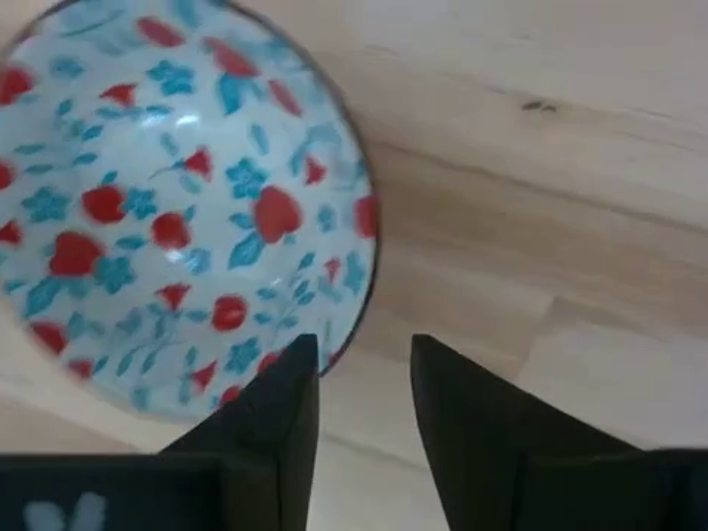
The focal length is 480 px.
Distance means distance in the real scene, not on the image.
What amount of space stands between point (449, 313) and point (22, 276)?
0.475 ft

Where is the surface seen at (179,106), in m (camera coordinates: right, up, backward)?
(-0.058, 0.052, -0.154)

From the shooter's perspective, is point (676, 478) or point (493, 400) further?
point (493, 400)

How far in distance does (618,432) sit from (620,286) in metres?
0.06

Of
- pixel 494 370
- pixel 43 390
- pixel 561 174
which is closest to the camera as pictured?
pixel 561 174

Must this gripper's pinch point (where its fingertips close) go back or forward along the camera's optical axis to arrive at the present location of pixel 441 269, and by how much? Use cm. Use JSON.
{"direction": "forward", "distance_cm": 6.7}

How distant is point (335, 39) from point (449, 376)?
4.81 inches

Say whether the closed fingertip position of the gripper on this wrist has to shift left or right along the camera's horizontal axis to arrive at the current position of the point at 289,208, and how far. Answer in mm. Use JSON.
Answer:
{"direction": "left", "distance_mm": 25}

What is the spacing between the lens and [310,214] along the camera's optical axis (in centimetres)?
15.9

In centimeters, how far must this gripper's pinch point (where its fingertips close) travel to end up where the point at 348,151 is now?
4.8

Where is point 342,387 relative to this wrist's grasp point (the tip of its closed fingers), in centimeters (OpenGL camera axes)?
(-0.7, -3.1, -8.8)

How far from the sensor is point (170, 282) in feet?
0.57

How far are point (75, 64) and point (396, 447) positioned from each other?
17.9 centimetres

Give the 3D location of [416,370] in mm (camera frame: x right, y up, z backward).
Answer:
(13, -22, -99)

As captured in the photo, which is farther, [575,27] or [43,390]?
[43,390]

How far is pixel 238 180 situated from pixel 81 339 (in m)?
0.07

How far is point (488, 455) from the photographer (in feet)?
0.23

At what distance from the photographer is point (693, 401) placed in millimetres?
179

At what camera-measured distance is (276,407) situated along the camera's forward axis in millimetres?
70

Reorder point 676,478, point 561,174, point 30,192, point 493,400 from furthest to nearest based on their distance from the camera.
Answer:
1. point 561,174
2. point 30,192
3. point 493,400
4. point 676,478

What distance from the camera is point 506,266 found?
0.569 feet

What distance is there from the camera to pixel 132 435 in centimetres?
22.1

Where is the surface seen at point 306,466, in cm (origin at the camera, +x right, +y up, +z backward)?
(-0.8, -3.4, -8.1)

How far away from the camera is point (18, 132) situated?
13.0cm

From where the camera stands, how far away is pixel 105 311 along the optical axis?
0.517ft

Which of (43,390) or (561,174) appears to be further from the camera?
(43,390)

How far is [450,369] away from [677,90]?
0.12 metres
